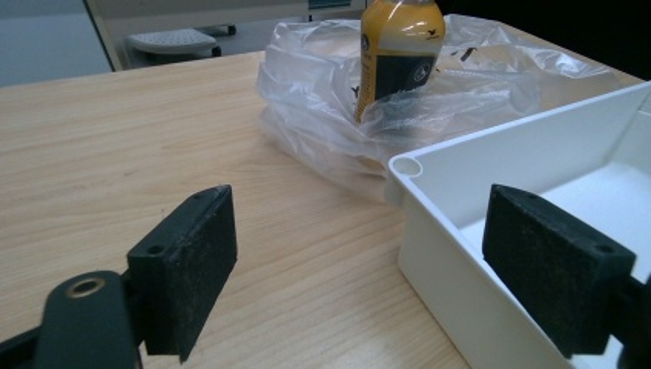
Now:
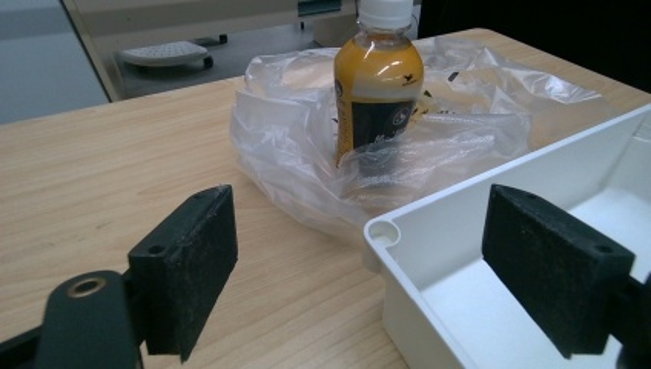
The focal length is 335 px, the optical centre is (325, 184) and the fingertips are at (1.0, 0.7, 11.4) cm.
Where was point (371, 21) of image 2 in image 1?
out of view
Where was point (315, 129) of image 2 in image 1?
[338, 87]
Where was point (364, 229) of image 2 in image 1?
[389, 163]
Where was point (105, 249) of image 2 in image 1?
[133, 193]
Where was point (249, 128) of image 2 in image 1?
[278, 79]
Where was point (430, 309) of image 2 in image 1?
[458, 232]
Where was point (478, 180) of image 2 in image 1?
[494, 130]
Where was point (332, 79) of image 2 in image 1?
[355, 42]
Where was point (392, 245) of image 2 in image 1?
[415, 176]
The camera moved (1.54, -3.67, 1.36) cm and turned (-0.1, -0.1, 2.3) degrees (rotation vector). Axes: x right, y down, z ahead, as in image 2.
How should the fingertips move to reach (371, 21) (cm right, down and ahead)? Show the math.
Match in image 1: out of view, so can't triangulate
Estimated depth ≈ 18.7 cm
Right of the camera = (x - centre x) * depth / focal length = (371 - 325) * 18.7 / 335 = 2.6 cm
Down from the camera = (y - centre y) * depth / focal length = (21 - 184) * 18.7 / 335 = -9.1 cm
Offset = (right, down, depth) - fingertips = (2.6, -9.1, 18.7) - (1.0, 0.7, 11.4) = (1.6, -9.8, 7.3) cm
Would closing now pinch that exact spot? no
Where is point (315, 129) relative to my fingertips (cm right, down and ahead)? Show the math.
Match in image 1: (338, 87)
Lens distortion: small
With the camera's turn undone = (338, 87) rotated by (0.1, 0.1, -2.3) degrees = (335, 86)
Shift in y = 86 - 129 = -43 px
Pixels from centre = 86 - 184 = -98 px
Depth = (focal length * move down - pixels from centre * move ahead) / shift = (335 * (-3.67) - (-98) * 1.36) / (-43) = (-1229.45 - (-133.28)) / (-43) = -1096.17 / (-43) = 25.5 cm
Right of the camera = (x - centre x) * depth / focal length = (315 - 325) * 25.5 / 335 = -0.8 cm
Down from the camera = (y - centre y) * depth / focal length = (129 - 184) * 25.5 / 335 = -4.2 cm
Offset = (right, down, depth) - fingertips = (-0.8, -4.2, 25.5) - (1.0, 0.7, 11.4) = (-1.8, -4.9, 14.1) cm
Would closing now pinch that exact spot? no
